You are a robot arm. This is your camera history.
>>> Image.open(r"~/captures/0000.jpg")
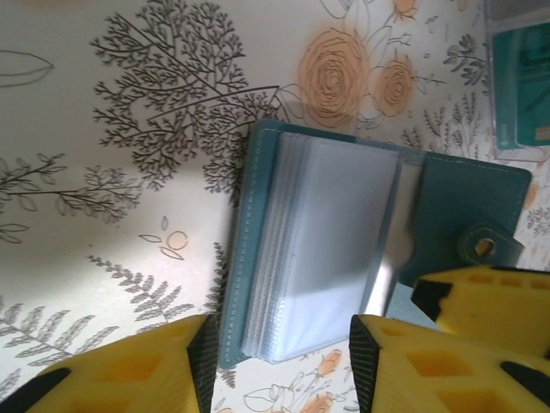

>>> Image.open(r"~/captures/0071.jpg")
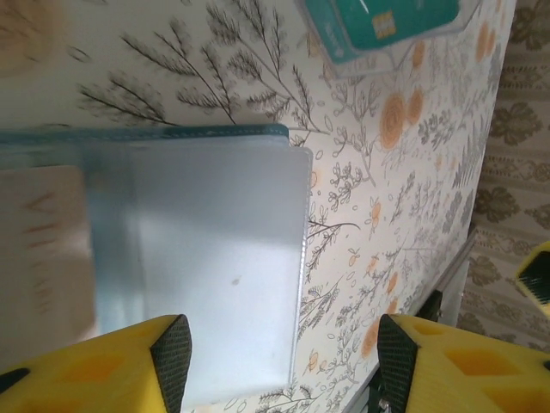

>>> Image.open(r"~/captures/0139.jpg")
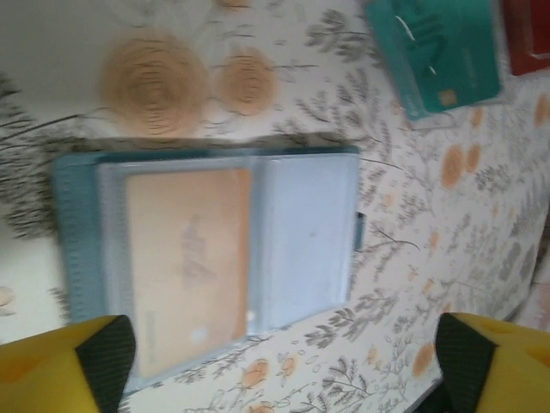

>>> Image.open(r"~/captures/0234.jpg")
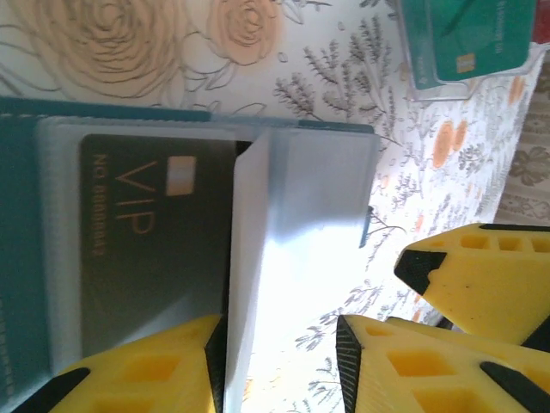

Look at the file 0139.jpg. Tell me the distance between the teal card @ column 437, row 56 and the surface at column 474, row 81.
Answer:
I get 28 mm.
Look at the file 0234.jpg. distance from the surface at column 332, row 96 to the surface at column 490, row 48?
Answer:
Roughly 94 mm.
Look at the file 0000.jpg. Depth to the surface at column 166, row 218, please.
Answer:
Roughly 115 mm.
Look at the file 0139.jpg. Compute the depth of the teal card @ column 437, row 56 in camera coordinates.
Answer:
It's 193 mm away.
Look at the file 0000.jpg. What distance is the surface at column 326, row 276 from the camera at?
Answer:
Close to 146 mm.
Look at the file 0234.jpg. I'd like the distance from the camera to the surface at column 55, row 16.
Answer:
Estimated at 71 mm.
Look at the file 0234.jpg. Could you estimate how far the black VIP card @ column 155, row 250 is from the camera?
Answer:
Approximately 91 mm.
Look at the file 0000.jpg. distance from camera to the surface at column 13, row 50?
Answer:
I'd estimate 80 mm.
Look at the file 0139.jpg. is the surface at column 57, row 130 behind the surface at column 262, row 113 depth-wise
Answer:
No
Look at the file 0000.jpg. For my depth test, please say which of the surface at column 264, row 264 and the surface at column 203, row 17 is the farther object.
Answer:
It's the surface at column 264, row 264.
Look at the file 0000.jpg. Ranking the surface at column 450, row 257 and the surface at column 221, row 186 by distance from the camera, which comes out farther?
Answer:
Looks like the surface at column 450, row 257.
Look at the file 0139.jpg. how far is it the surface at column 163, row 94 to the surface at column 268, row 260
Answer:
About 91 mm apart.
